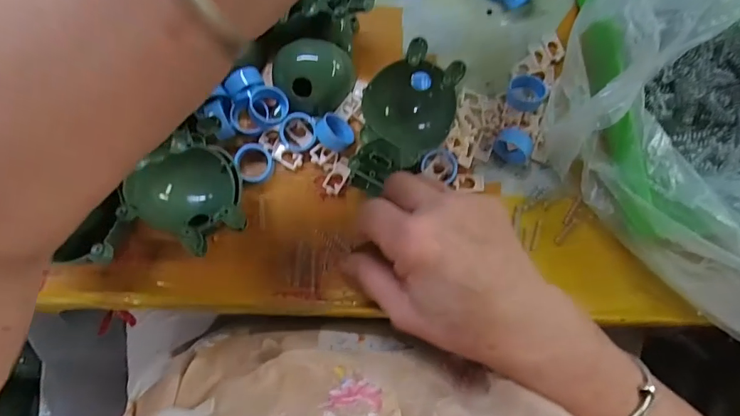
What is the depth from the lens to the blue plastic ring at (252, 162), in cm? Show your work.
Opposite edges: (234, 161), (274, 162)
True span across the line of sight ≈ 2.8 cm
Apparent span = √((274 - 234)² + (162 - 161)²) = 40 px
Focal length ≈ 430 px
Depth = focal length × true span / apparent span = 430 × 2.8 / 40 = 30.1 cm
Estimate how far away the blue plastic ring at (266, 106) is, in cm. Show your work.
Opposite edges: (267, 85), (267, 128)
True span across the line of sight ≈ 3.0 cm
Apparent span = 128 - 85 = 43 px
Depth = focal length × true span / apparent span = 430 × 3.0 / 43 = 30.0 cm
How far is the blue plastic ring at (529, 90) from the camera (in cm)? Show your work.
Opposite edges: (506, 93), (548, 93)
True span across the line of sight ≈ 3.0 cm
Apparent span = 548 - 506 = 42 px
Depth = focal length × true span / apparent span = 430 × 3.0 / 42 = 30.7 cm
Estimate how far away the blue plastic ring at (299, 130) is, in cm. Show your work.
Opposite edges: (297, 112), (297, 153)
True span across the line of sight ≈ 2.8 cm
Apparent span = 153 - 112 = 41 px
Depth = focal length × true span / apparent span = 430 × 2.8 / 41 = 29.4 cm
